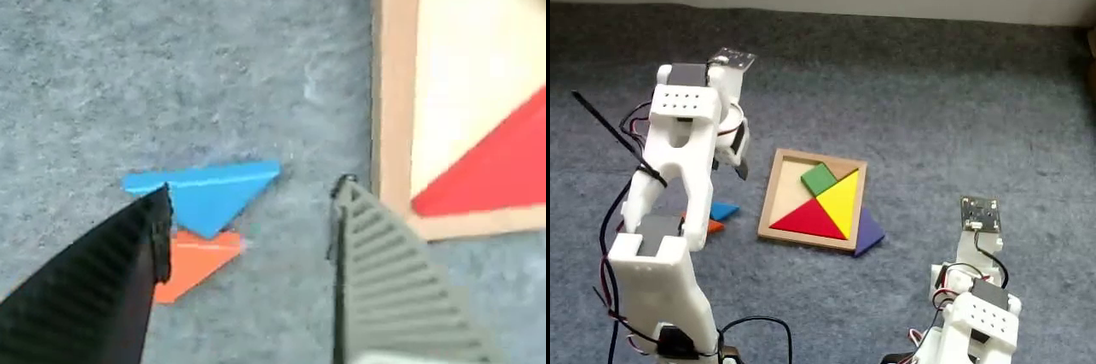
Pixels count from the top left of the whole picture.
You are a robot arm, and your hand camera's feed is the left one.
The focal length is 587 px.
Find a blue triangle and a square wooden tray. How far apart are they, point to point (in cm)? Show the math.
Blue triangle: pixel (205, 184), depth ≈ 17.6 cm
Square wooden tray: pixel (394, 15), depth ≈ 15.3 cm
Gap across the image ≈ 6.8 cm
Depth gap = 17.6 − 15.3 = 2.3 cm
Straight-line distance = √(gap across the image² + depth gap²) = √(6.8² + 2.3²) = 7.2 cm
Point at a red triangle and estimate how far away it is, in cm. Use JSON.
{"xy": [537, 158], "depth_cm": 17.1}
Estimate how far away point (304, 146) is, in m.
0.18
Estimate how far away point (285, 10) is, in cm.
16.1
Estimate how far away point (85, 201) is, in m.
0.19
